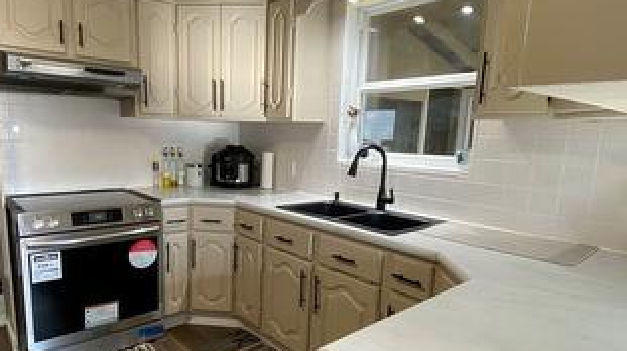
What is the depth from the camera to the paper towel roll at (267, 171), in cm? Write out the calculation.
Edges: (267, 151), (266, 190)
True span parallel to the image plane ≈ 29.2 cm
Span in pixels = √((267 − 266)² + (190 − 151)²) = 39 px
Focal length ≈ 410 px
Depth = focal length × true span / span in pixels = 410 × 29.2 / 39 = 307.0 cm
